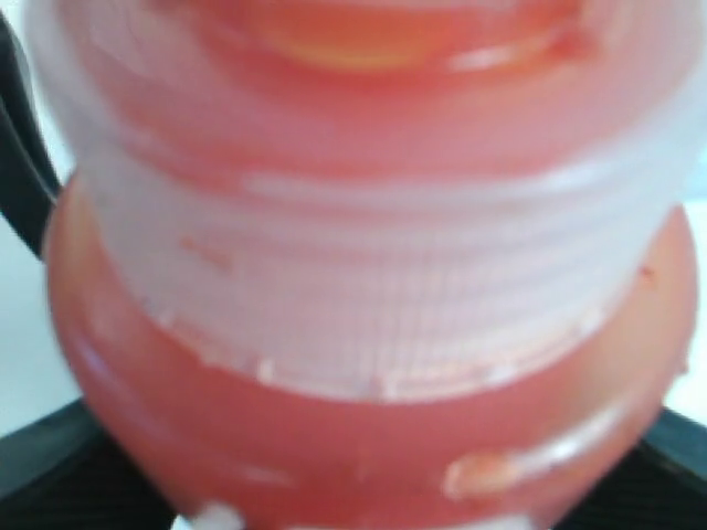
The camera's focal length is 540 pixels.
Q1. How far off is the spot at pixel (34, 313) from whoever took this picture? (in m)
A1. Roughly 0.258 meters from the viewpoint.

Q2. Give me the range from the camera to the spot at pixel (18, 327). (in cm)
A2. About 25.3 centimeters from the camera.

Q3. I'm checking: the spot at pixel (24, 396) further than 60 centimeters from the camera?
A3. No

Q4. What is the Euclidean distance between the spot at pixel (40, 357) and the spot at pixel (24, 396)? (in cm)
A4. Around 1.8 centimeters.

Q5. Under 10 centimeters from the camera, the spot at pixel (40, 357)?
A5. No

